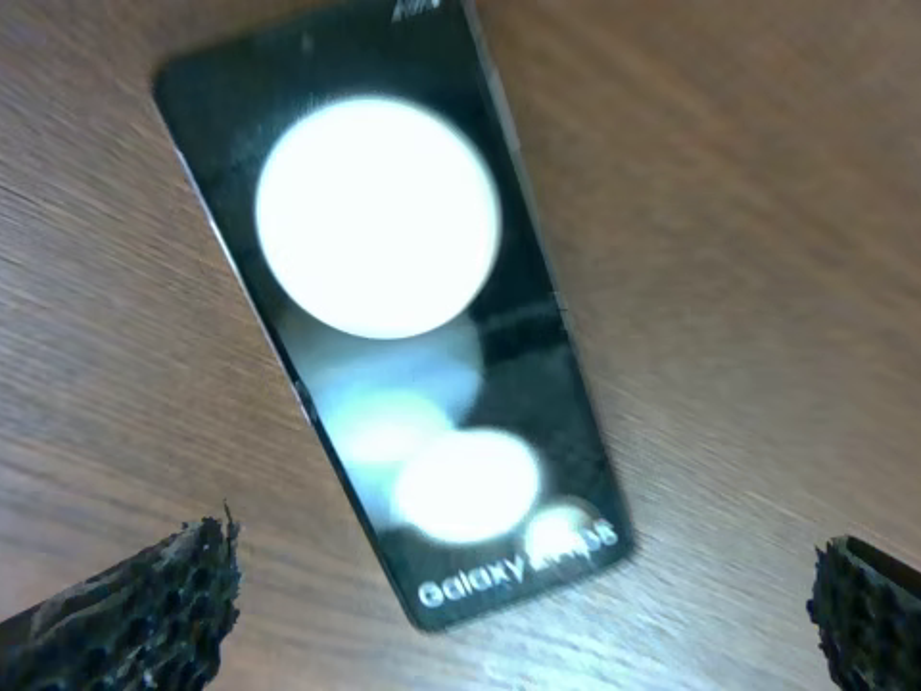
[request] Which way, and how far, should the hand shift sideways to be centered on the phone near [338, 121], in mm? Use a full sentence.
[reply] Seen from the wrist camera, the phone near [338, 121] is offset from the fingertips by 45 millimetres to the left.
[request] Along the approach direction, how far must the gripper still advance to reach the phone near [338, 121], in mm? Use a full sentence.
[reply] The forward offset of the phone near [338, 121] from the gripper's fingertips along the approach axis is 81 millimetres.
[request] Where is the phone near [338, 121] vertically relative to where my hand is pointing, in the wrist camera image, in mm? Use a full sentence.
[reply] Viewed through the wrist-mounted camera, the phone near [338, 121] is displaced vertically from the gripper's boresight by 56 millimetres up.
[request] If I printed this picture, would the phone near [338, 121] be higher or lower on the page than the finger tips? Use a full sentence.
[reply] The phone near [338, 121] is higher in the picture.
